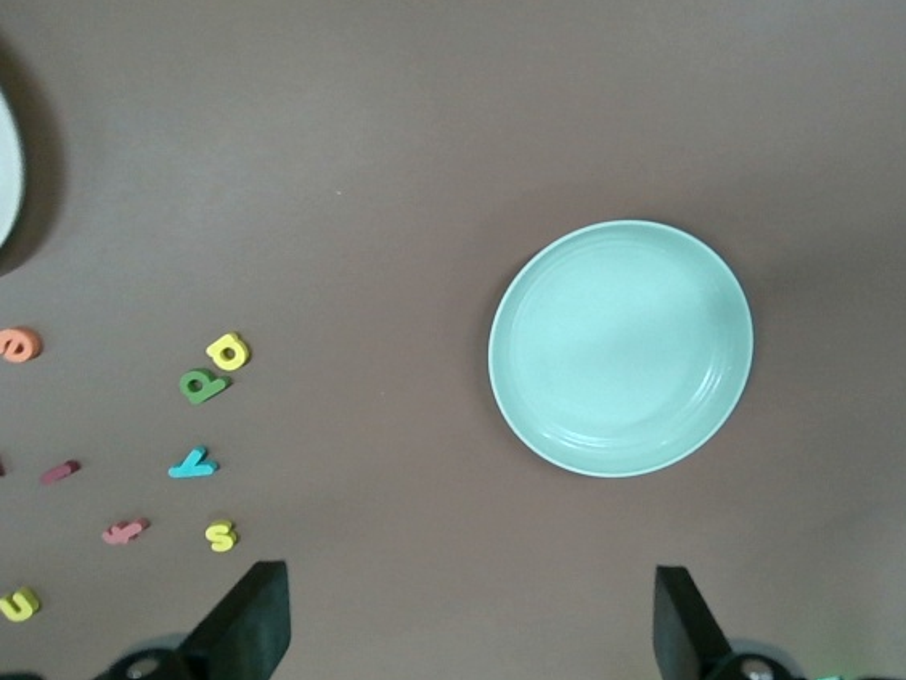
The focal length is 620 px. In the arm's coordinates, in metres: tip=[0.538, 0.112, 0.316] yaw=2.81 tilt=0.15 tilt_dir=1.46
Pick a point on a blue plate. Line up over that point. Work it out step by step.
Blue plate: pixel (622, 335)
Going straight down, the gripper lands at: (484, 323)
Gap right in the picture ≈ 0.105 m
Gap up in the picture ≈ -0.010 m
Picture right, in the arm's axes = (cos(yaw), sin(yaw)) = (cos(2.81), sin(2.81)) = (-0.946, 0.326)
Picture up, in the arm's axes = (-sin(yaw), cos(yaw)) = (-0.326, -0.946)
Move = gap right · picture right + gap up · picture up = 0.105 · (-0.946, 0.326) + (-0.010) · (-0.326, -0.946) = (-0.096, 0.044) m
Target = tip + move = (0.538, 0.112) + (-0.096, 0.044) = (0.442, 0.156) m
Length of the move = √((-0.096)² + 0.044²) = 0.106 m
Lined up before moving (within 0.02 m)? 0.106 ≥ 0.02, so no
